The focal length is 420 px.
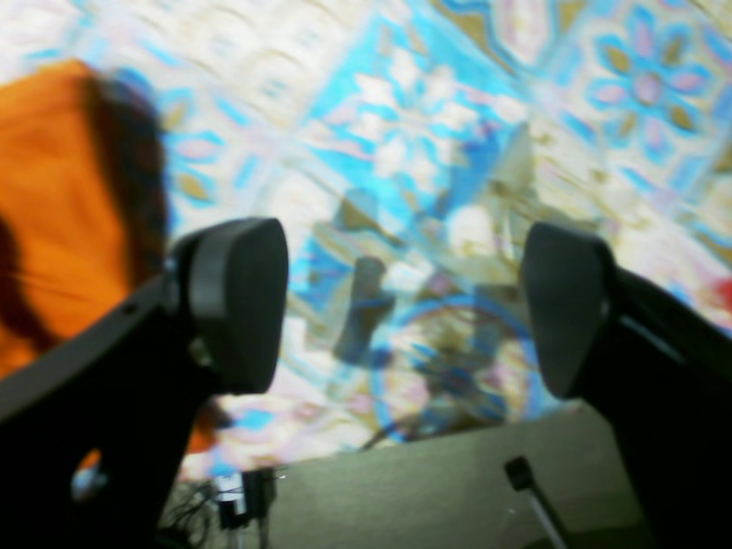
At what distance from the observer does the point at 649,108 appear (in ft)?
0.65

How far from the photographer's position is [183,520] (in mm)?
1040

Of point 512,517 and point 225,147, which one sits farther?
point 512,517

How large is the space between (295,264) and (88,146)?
0.09 meters

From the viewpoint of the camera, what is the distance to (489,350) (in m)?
0.20

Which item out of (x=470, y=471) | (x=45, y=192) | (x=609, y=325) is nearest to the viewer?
(x=609, y=325)

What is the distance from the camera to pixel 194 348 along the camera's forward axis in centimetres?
7.7

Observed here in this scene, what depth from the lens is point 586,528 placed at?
1.09m

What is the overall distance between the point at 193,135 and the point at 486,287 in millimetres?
153

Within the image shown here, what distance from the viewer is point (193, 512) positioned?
1036mm

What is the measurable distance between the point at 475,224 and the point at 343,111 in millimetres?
82

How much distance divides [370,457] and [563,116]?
3.438 feet

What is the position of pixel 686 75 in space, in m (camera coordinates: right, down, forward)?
(0.161, -0.100, 0.196)

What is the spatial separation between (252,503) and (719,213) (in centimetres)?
109.6

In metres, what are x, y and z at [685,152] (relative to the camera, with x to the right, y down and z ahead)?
(0.162, -0.062, 0.199)

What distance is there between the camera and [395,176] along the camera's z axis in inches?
7.77

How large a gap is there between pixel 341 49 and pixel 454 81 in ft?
0.18

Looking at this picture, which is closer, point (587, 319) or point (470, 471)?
point (587, 319)

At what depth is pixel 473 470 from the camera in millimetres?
1085

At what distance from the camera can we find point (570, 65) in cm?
19.5

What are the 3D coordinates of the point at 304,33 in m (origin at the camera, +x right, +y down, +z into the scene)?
(-0.027, -0.110, 0.192)

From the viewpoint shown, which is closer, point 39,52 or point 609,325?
point 609,325

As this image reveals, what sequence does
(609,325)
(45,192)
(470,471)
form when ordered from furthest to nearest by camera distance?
1. (470,471)
2. (45,192)
3. (609,325)
